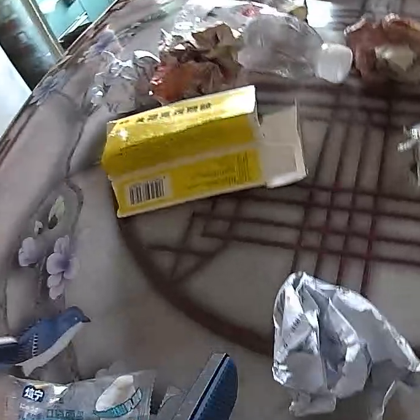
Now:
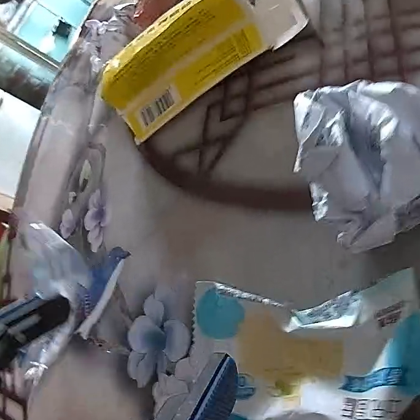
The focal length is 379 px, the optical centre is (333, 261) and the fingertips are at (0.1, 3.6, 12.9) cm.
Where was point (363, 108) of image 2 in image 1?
[336, 321]
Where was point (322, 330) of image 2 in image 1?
out of view
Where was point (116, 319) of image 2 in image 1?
[63, 372]
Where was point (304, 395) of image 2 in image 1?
out of view
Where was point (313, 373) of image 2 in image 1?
out of view
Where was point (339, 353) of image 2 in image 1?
out of view
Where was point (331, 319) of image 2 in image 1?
out of view
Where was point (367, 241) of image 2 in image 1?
[310, 411]
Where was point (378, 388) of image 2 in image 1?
out of view
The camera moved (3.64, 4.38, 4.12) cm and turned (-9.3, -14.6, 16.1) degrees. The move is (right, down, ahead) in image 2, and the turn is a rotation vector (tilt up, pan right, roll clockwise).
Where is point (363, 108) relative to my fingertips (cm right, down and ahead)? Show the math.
In image 1: (336, 321)
Lens distortion: large, but it mostly cancels out here
Corrected for the turn = (336, 321) rotated by (9.3, 14.6, -16.1) degrees = (442, 243)
Shift in y = 243 − 108 = 135 px
Pixels from centre = 243 − 261 = -18 px
Depth = (focal length × move down − pixels from centre × move ahead) / shift = (379 × 4.38 − (-18) × 4.12) / 135 = (1660.02 − (-74.16)) / 135 = 1734.18 / 135 = 12.8 cm
Right of the camera ≈ 1.1 cm
Down from the camera ≈ -5.5 cm
From the fingertips = (right, down, depth) − fingertips = (1.1, -5.5, 12.8) − (0.1, 3.6, 12.9) = (1.0, -9.1, -0.1) cm
Between the fingers? no
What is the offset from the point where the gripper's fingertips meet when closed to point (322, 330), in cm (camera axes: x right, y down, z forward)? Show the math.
In image 1: out of view, so can't triangulate
Estimated depth ≈ 14.4 cm
Right of the camera = (x − centre x) × depth / focal length = (322 − 333) × 14.4 / 379 = -0.4 cm
Down from the camera = (y − centre y) × depth / focal length = (330 − 261) × 14.4 / 379 = 2.6 cm
From the fingertips = (right, down, depth) − fingertips = (-0.4, 2.6, 14.4) − (0.1, 3.6, 12.9) = (-0.5, -1.0, 1.5) cm
Between the fingers? no
